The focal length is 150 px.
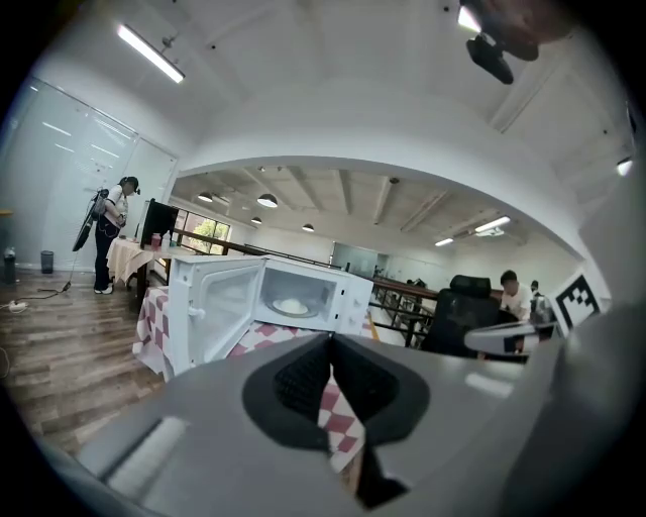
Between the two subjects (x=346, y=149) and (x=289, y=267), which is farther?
(x=346, y=149)

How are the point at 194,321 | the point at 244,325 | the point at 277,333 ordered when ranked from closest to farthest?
the point at 194,321 < the point at 244,325 < the point at 277,333

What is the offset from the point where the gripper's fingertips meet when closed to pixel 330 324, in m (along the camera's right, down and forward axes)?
(0.012, 0.221, 0.487)

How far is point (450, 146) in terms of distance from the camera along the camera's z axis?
121.2cm

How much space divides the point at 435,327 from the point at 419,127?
212.8 cm

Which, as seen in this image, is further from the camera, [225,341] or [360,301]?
[360,301]

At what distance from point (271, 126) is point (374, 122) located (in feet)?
4.65

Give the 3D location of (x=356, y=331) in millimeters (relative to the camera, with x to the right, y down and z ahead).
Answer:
(129, 305, 587)

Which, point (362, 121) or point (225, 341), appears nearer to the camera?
point (225, 341)

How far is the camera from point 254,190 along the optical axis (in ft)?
15.22

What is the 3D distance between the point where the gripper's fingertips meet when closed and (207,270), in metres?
0.22

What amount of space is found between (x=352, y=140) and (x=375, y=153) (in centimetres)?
31.4

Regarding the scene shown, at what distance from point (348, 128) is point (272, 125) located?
1.12m

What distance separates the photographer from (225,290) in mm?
289

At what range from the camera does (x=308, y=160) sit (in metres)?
1.60

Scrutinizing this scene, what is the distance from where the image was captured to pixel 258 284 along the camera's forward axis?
513 mm

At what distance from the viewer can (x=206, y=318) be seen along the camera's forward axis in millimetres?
218

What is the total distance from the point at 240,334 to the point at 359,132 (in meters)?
2.06

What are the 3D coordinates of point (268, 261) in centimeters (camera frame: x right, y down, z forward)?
(-20.5, 1.1, 53.3)

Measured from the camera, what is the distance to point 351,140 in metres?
1.44

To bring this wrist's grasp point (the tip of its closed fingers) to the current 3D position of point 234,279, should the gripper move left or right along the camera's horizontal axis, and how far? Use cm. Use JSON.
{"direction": "left", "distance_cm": 22.2}

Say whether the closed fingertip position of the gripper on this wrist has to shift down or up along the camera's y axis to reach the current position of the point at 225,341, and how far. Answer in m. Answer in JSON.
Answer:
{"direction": "down", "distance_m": 0.148}

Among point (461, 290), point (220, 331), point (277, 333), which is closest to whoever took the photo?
point (220, 331)

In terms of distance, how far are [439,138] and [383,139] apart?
0.70m

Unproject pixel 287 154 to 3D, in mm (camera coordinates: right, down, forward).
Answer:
(-458, -1233, 1587)

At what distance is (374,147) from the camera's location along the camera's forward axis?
4.556 ft

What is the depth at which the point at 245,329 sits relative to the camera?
0.44 metres
